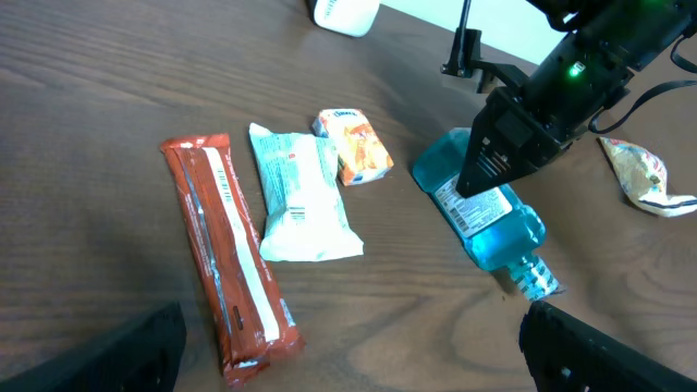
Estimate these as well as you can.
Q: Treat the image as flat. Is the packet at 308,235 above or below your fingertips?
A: above
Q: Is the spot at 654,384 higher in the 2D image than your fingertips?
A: no
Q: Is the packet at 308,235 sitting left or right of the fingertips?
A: left
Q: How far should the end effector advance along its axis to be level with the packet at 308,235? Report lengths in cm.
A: roughly 14.1 centimeters
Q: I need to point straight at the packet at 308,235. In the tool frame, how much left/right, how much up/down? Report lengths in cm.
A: left by 2.9 centimeters / down by 6.2 centimeters
